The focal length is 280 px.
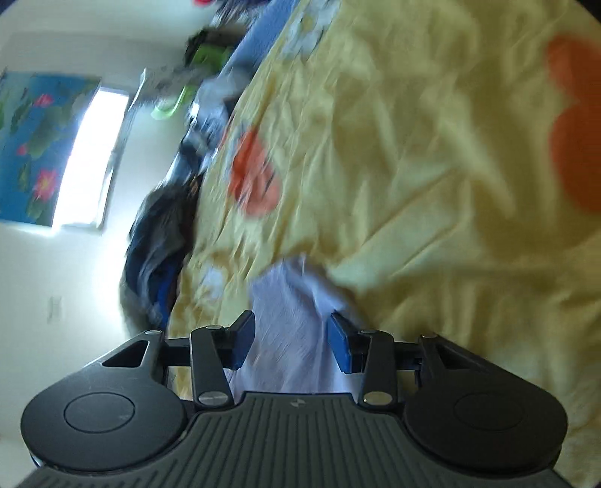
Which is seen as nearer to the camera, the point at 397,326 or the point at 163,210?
the point at 397,326

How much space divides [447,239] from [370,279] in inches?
1.82

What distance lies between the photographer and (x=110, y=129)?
159.8 centimetres

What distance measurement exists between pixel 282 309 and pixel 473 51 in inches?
7.60

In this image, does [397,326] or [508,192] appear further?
[397,326]

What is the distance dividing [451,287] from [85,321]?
204.1cm

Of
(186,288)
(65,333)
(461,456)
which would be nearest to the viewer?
(461,456)

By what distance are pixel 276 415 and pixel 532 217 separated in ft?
0.328

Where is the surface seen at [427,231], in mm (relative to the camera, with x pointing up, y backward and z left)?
(9, -111, -56)

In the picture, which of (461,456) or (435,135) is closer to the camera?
(461,456)

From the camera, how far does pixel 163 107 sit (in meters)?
1.511

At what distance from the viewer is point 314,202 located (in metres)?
0.183

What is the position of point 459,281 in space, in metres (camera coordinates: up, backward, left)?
(-0.012, -0.096, -0.063)

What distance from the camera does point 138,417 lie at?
43 mm

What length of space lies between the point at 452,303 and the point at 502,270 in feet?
0.081

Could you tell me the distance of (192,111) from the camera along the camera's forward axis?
48.9 cm

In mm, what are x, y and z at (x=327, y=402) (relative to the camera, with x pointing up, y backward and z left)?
(-33, -55, -7)

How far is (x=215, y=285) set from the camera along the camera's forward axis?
1.093ft

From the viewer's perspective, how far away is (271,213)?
0.230 m

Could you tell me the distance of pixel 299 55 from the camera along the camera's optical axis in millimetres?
233

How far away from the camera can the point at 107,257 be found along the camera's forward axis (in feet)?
5.142

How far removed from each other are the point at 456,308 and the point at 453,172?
56mm

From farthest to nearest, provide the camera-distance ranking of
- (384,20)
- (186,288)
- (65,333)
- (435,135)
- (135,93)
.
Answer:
(135,93)
(65,333)
(186,288)
(384,20)
(435,135)
